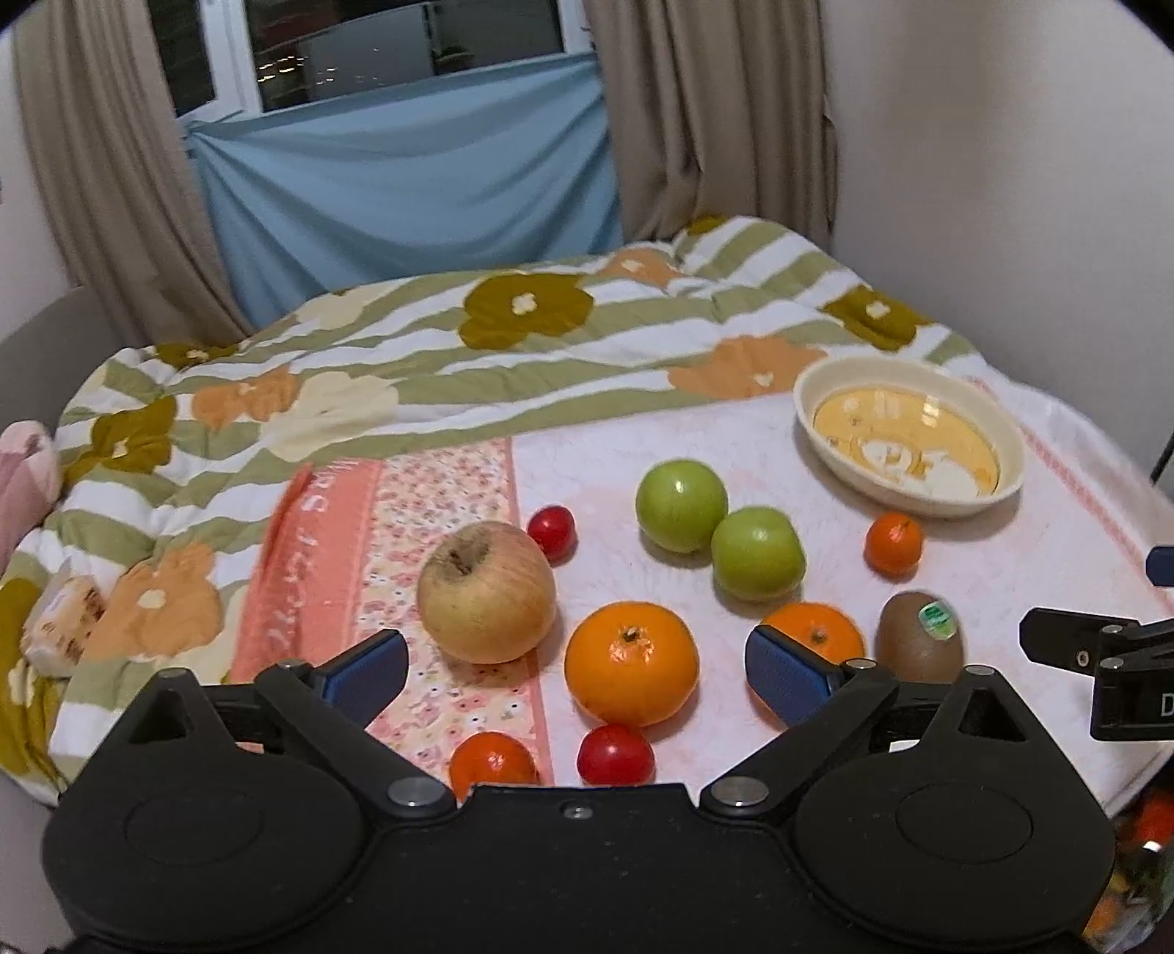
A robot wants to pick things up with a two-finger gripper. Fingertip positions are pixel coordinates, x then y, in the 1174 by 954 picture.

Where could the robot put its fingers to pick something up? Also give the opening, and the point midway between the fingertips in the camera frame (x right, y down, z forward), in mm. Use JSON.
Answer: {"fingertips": [[691, 556], [820, 581]], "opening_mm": 76, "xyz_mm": [99, 33, 294]}

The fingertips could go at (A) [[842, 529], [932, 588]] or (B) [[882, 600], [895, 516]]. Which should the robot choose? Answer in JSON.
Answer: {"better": "A", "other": "blocked"}

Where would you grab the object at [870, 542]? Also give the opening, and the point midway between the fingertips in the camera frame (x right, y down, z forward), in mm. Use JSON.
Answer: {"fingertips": [[831, 536], [945, 574]], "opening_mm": 80, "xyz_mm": [192, 28, 298]}

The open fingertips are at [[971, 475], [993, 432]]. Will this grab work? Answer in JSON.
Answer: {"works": false, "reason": "too_narrow"}

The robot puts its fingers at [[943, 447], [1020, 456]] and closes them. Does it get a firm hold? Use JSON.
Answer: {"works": true}

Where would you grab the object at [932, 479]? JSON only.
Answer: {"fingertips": [[947, 453], [1024, 487]]}

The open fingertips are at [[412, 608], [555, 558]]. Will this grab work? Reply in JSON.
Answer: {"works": true}

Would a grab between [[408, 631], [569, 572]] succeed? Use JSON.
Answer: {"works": true}

